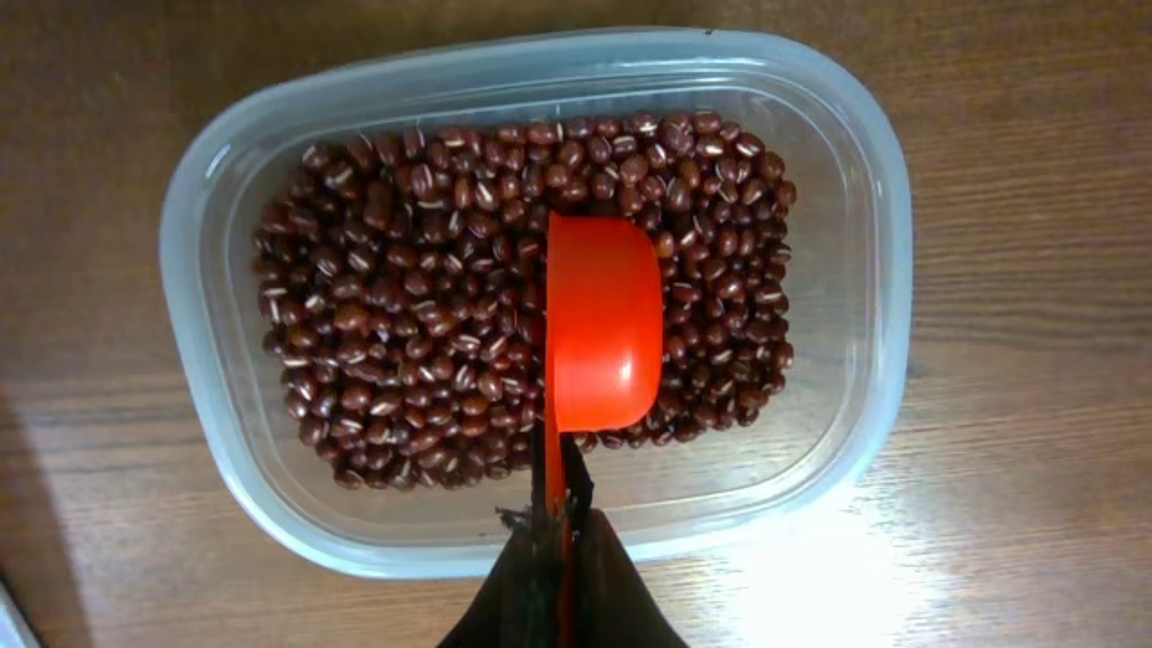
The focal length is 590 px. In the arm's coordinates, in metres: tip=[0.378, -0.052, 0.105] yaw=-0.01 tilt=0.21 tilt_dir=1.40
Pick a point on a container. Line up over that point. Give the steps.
Container: at (686, 495)
Going straight down, the gripper lands at: (564, 429)
Error right in the picture ≈ 0.048 m
Error up in the picture ≈ -0.058 m
Picture right, in the arm's axes = (cos(yaw), sin(yaw)) = (cos(-0.01), sin(-0.01)) = (1.000, -0.010)
Picture up, in the arm's axes = (-sin(yaw), cos(yaw)) = (0.010, 1.000)
Move = error right × picture right + error up × picture up = 0.048 × (1.000, -0.010) + (-0.058) × (0.010, 1.000) = (0.047, -0.058) m
New position = tip + move = (0.378, -0.052) + (0.047, -0.058) = (0.425, -0.110) m
Distance to move = √(0.047² + (-0.058)²) = 0.075 m
Already lined up (within 0.02 m)? 0.075 ≥ 0.02, so no
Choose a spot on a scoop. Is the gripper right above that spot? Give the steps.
Scoop: at (605, 296)
Going straight down, the gripper lands at: (564, 429)
Error right in the picture ≈ 0.010 m
Error up in the picture ≈ 0.032 m
Picture right, in the arm's axes = (cos(yaw), sin(yaw)) = (cos(-0.01), sin(-0.01)) = (1.000, -0.010)
Picture up, in the arm's axes = (-sin(yaw), cos(yaw)) = (0.010, 1.000)
Move = error right × picture right + error up × picture up = 0.010 × (1.000, -0.010) + 0.032 × (0.010, 1.000) = (0.010, 0.032) m
New position = tip + move = (0.378, -0.052) + (0.010, 0.032) = (0.388, -0.020) m
Distance to move = √(0.010² + 0.032²) = 0.034 m
Lined up (within 0.02 m)? 0.034 ≥ 0.02, so no
